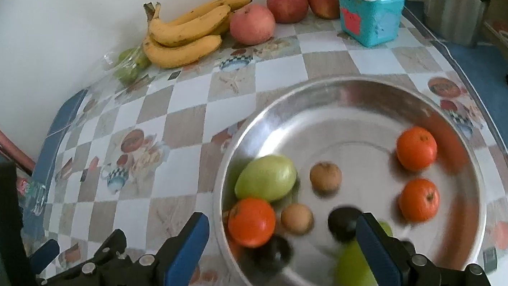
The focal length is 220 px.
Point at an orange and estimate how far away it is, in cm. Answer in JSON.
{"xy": [416, 147], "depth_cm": 16.3}
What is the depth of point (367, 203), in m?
0.18
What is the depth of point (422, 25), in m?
0.29
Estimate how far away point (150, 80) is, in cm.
34.4
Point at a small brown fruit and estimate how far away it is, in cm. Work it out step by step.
Position in the image: (296, 217)
Opposite edges: (285, 206), (309, 230)
Size in the image = √((309 − 285)² + (230 − 206)²) = 34 px
Actual size ≈ 2.6 cm
Distance = focal length × actual size / size in the image = 220 × 2.6 / 34 = 16.8 cm
